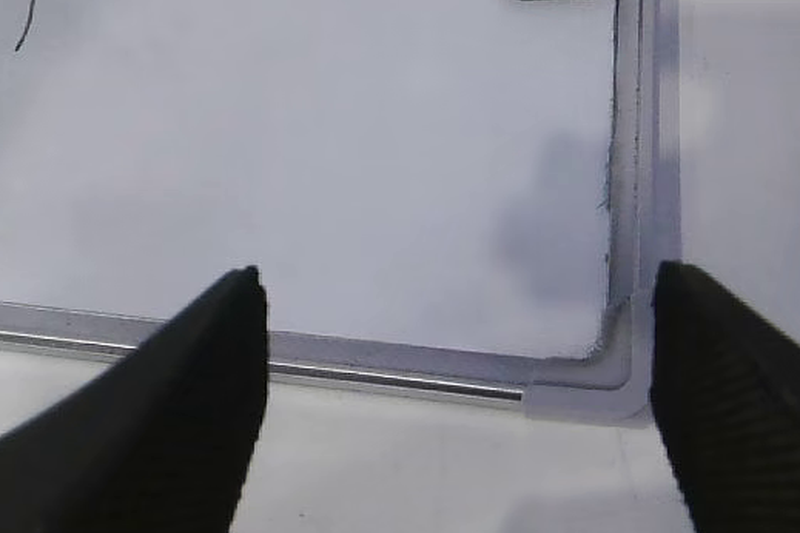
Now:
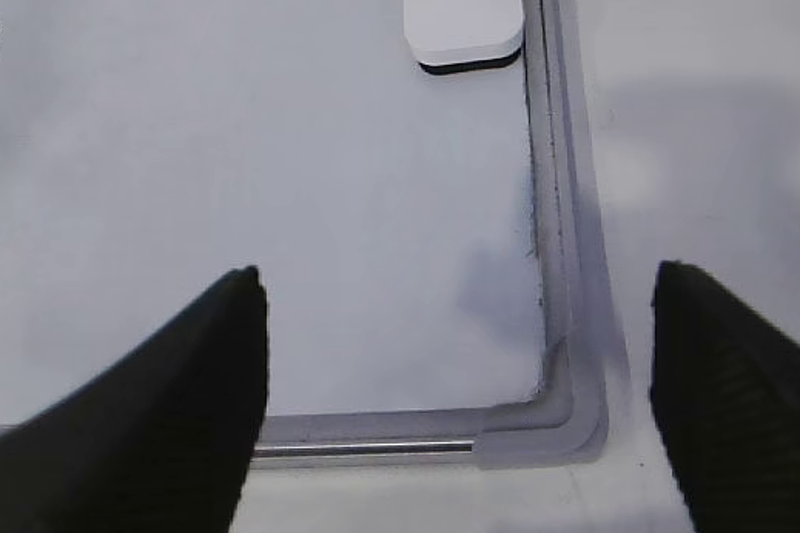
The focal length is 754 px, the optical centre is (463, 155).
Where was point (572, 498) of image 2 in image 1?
[618, 461]
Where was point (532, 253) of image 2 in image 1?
[603, 205]
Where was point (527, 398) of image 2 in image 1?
[583, 355]
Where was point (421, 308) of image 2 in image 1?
[481, 248]
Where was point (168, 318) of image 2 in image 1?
[225, 224]
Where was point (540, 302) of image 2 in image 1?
[606, 258]
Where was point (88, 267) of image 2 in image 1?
[149, 162]
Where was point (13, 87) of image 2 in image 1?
out of view
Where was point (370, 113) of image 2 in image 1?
[445, 33]
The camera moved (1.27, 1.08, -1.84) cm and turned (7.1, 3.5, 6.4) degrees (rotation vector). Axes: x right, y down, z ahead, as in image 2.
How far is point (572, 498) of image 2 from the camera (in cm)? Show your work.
In image 1: (618, 461)
Lens distortion: small
Without the rotation = (618, 461) rotated by (-7.1, -3.5, -6.4) degrees = (618, 553)
Shift in y = 553 - 498 = 55 px
Pixels from centre = 553 - 155 = 398 px
Depth = (focal length × move down - pixels from centre × move ahead) / shift = (754 × 1.08 - 398 × (-1.84)) / 55 = (814.32 - (-732.32)) / 55 = 1546.64 / 55 = 28.1 cm
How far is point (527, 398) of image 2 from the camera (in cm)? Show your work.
In image 1: (583, 355)
Lens distortion: small
Without the rotation = (583, 355) rotated by (-7.1, -3.5, -6.4) degrees = (568, 444)
Shift in y = 444 - 398 = 46 px
Pixels from centre = 444 - 155 = 289 px
Depth = (focal length × move down - pixels from centre × move ahead) / shift = (754 × 1.08 - 289 × (-1.84)) / 46 = (814.32 - (-531.76)) / 46 = 1346.08 / 46 = 29.3 cm
